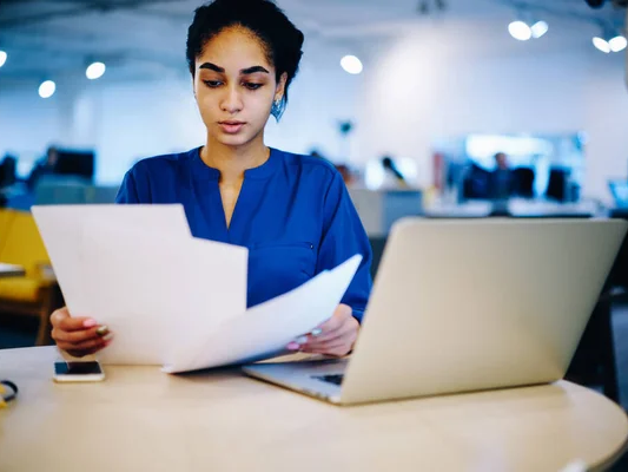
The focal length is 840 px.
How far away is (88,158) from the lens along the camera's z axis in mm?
11413

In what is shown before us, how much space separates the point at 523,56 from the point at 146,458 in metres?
12.9

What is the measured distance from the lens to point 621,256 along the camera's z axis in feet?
23.8

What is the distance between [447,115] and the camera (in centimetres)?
1330

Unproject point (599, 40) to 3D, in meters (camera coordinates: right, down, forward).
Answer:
(3.17, -2.17, 9.31)

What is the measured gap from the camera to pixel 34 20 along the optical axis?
13.5 metres

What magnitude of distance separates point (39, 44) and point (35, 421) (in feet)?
51.8

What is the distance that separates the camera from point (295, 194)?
5.67 ft

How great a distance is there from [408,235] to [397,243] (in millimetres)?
15

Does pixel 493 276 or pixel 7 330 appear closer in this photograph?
pixel 493 276

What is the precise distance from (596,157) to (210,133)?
11.6m

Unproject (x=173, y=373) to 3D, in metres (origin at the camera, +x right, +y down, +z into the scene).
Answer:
(-0.21, 0.21, 1.28)

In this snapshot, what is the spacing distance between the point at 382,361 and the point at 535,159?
1095 cm

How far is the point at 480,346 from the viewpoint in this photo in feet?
3.66

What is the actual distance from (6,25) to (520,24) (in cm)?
900

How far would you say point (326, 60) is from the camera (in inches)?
594

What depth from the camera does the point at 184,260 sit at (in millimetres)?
1132

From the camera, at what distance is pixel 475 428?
103cm

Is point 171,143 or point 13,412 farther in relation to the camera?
point 171,143

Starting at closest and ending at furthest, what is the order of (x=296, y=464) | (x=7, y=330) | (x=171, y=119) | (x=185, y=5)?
(x=296, y=464) → (x=7, y=330) → (x=185, y=5) → (x=171, y=119)

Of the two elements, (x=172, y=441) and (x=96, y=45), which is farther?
(x=96, y=45)

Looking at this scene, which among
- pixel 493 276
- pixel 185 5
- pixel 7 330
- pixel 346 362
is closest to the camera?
pixel 493 276

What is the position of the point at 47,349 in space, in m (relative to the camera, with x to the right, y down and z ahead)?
(-0.46, 0.20, 1.47)
